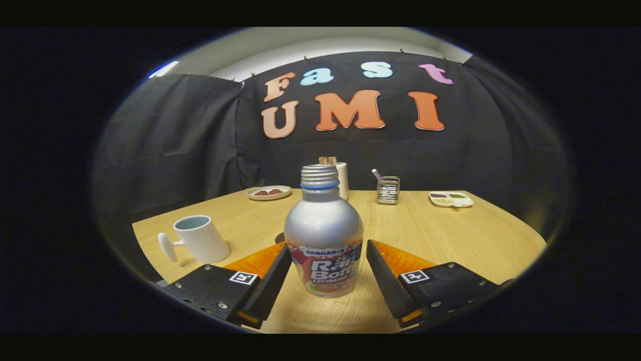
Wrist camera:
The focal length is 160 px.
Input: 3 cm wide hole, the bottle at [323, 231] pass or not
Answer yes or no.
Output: no
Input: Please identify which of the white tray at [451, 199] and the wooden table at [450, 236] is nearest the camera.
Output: the wooden table
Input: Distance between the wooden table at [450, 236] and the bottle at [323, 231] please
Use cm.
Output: 34 cm
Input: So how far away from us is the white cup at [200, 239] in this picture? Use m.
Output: 0.21 m
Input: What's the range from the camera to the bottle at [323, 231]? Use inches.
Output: 5 in
